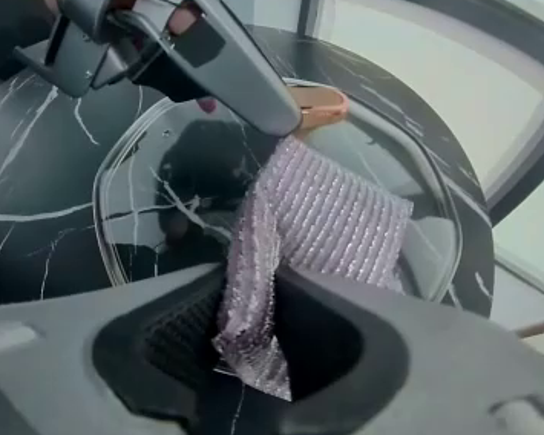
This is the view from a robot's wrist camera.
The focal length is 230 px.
[INFO] depth at the silvery scrubbing cloth seen at (317, 232): 0.131 m
[INFO] the surface at (101, 39) camera range: 0.069 m
[INFO] the surface at (150, 141) depth value: 0.195 m
